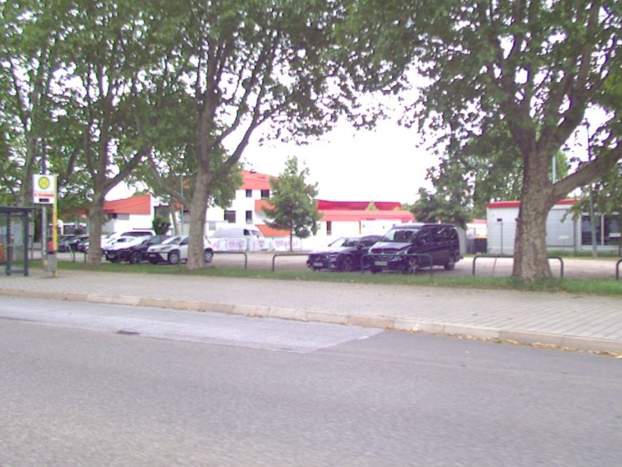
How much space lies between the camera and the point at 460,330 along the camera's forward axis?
11.0 metres

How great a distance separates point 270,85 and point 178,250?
14.4 m

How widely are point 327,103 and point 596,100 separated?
15919 mm

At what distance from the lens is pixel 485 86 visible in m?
16.8

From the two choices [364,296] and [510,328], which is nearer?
[510,328]

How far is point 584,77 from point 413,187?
81.9 feet

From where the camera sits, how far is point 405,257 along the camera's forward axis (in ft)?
84.3

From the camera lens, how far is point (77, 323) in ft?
42.3

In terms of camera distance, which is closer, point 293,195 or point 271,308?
point 271,308

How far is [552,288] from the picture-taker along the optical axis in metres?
17.7

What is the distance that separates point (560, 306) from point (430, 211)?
30.6m

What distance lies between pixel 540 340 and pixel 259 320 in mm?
5136

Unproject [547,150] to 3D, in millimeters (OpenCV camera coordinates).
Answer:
(6761, -2300, 19228)

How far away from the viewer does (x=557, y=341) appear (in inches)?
388

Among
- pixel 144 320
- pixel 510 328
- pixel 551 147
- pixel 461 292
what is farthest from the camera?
pixel 551 147

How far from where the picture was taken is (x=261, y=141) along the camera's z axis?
25583 millimetres

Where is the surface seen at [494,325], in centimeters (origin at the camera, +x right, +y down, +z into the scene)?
(289, 141, 1065)

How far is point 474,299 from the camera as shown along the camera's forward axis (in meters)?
14.0

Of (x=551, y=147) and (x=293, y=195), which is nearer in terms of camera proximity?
(x=551, y=147)

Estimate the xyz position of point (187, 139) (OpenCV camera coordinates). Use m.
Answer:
(-5.59, -4.14, 30.83)

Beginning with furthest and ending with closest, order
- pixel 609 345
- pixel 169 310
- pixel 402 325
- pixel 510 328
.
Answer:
pixel 169 310, pixel 402 325, pixel 510 328, pixel 609 345

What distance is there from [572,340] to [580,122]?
11399mm

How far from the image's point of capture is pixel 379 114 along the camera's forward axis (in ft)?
97.0
